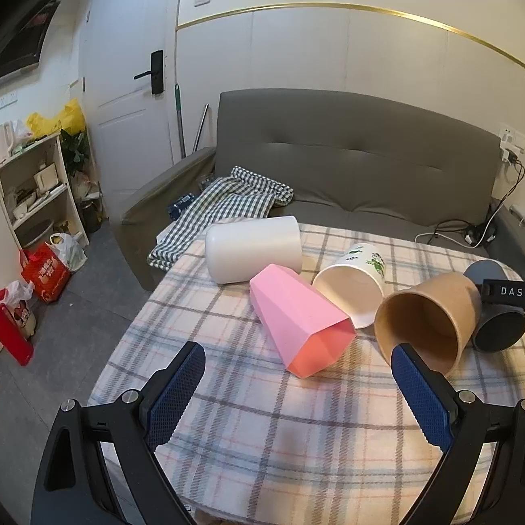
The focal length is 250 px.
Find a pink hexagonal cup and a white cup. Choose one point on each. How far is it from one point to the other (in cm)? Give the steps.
Pink hexagonal cup: pixel (309, 330), depth ≈ 17.1 cm
White cup: pixel (240, 248), depth ≈ 25.1 cm
Offset in the image plane ≈ 9.5 cm
Depth offset = 25.1 − 17.1 = 8.0 cm
Distance = √(offset in the image plane² + depth offset²) = √(9.5² + 8.0²) = 12.4 cm
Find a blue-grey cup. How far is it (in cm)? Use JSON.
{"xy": [500, 328], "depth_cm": 23.1}
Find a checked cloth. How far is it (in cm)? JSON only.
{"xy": [226, 204], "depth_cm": 76.0}
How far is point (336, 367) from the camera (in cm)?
21.4
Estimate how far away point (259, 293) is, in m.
0.220
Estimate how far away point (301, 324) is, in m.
0.178
